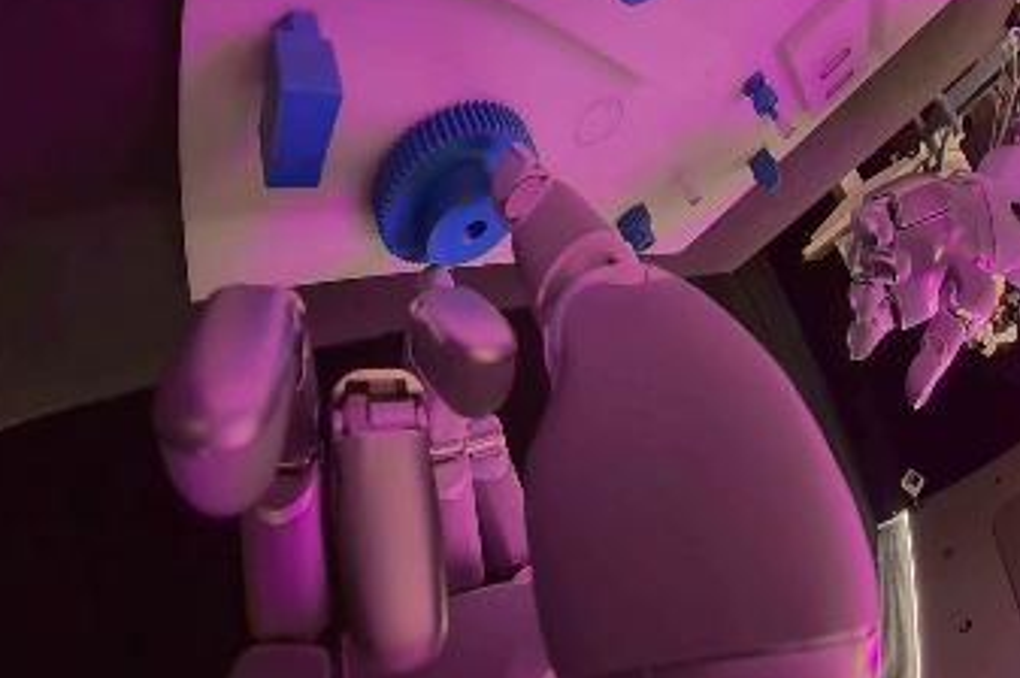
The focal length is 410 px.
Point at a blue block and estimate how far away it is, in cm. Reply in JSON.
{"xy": [304, 92], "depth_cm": 5.8}
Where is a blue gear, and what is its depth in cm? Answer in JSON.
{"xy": [431, 192], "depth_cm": 11.9}
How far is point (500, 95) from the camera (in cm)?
11.7
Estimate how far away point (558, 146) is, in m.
0.154
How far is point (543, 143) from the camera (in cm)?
14.9
